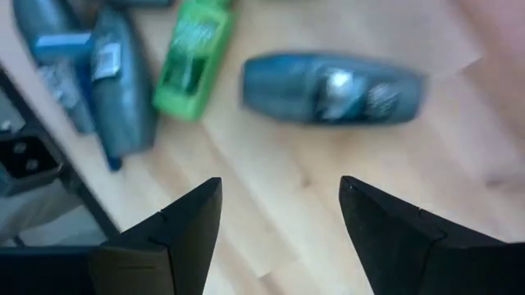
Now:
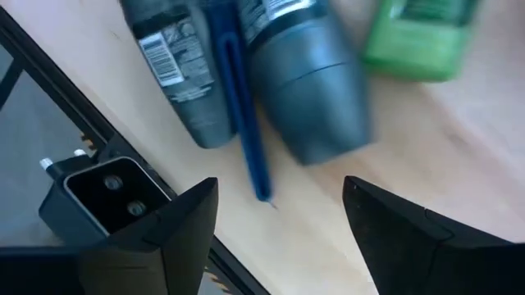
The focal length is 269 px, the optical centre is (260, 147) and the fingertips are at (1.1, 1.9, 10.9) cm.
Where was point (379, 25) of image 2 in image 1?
[157, 87]
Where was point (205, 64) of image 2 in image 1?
[74, 89]
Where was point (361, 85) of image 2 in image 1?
[148, 118]
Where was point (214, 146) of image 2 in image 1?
[85, 135]
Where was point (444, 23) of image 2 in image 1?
[180, 91]
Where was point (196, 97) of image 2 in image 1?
[73, 106]
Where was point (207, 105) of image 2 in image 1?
[78, 112]
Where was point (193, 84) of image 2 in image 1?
[70, 99]
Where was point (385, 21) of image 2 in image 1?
[158, 86]
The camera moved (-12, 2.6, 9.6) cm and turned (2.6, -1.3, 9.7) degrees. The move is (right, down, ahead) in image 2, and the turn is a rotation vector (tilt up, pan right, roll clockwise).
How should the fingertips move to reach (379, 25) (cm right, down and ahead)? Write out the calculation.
Same point in image 1: (157, 87)
Lens distortion: small
Without the rotation = (157, 87) rotated by (-2.6, 1.3, -9.7) degrees = (157, 117)
Shift in x = 157 - 379 = -222 px
Pixels from centre = 157 - 260 = -103 px
Depth = (focal length * move right - pixels from centre * move ahead) / shift = (269 * (-12) - (-103) * 9.6) / (-222) = (-3228 - (-988.8)) / (-222) = -2239.2 / (-222) = 10.1 cm
Right of the camera = (x - centre x) * depth / focal length = (379 - 260) * 10.1 / 269 = 4.5 cm
Down from the camera = (y - centre y) * depth / focal length = (25 - 147) * 10.1 / 269 = -4.6 cm
Offset = (right, down, depth) - fingertips = (4.5, -4.6, 10.1) - (1.1, 1.9, 10.9) = (3.4, -6.5, -0.8) cm
Between the fingers? no
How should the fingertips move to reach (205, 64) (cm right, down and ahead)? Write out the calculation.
Same point in image 1: (74, 89)
Lens distortion: small
Without the rotation = (74, 89) rotated by (-2.6, 1.3, -9.7) degrees = (78, 133)
Shift in x = 78 - 205 = -127 px
Pixels from centre = 78 - 260 = -182 px
Depth = (focal length * move right - pixels from centre * move ahead) / shift = (269 * (-12) - (-182) * 9.6) / (-127) = (-3228 - (-1747.2)) / (-127) = -1480.8 / (-127) = 11.7 cm
Right of the camera = (x - centre x) * depth / focal length = (205 - 260) * 11.7 / 269 = -2.4 cm
Down from the camera = (y - centre y) * depth / focal length = (64 - 147) * 11.7 / 269 = -3.6 cm
Offset = (right, down, depth) - fingertips = (-2.4, -3.6, 11.7) - (1.1, 1.9, 10.9) = (-3.5, -5.5, 0.8) cm
Between the fingers? no
